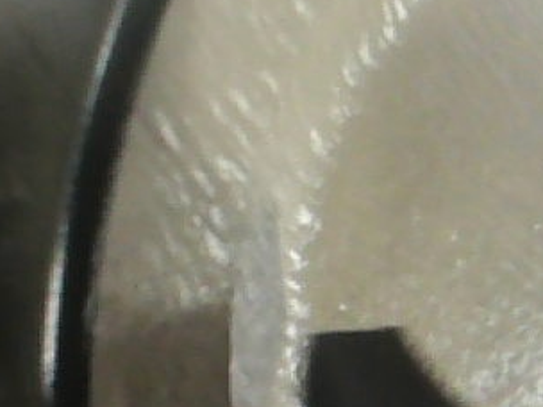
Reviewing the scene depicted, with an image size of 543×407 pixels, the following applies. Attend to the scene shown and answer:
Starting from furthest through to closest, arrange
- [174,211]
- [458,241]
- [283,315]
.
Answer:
[458,241] → [283,315] → [174,211]

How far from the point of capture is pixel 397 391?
0.094 meters

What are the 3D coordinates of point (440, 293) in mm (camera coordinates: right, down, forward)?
(28, 15, 158)

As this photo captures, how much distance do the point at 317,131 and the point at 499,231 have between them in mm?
46

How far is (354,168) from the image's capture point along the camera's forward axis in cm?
14.3

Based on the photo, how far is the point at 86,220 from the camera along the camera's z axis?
10.1 centimetres

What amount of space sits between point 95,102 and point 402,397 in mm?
45

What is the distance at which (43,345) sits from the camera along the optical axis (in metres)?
0.101

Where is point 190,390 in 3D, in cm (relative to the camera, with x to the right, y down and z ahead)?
(-1.1, 2.5, 11.8)

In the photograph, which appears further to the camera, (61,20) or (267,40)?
(61,20)

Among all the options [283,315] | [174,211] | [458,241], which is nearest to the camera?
[174,211]

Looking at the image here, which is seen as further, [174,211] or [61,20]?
[61,20]

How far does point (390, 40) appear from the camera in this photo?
0.468ft

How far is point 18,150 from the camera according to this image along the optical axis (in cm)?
14.3

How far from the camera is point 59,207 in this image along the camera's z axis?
0.146 m

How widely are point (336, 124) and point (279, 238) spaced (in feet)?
0.065

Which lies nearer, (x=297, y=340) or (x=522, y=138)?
(x=297, y=340)

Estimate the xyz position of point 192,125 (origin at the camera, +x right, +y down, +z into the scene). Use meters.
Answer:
(-0.010, -0.010, 0.115)

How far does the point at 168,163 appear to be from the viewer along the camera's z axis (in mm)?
112

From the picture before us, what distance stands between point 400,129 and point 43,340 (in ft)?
0.236

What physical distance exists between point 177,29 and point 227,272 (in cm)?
3.4

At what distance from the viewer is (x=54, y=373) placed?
101 millimetres
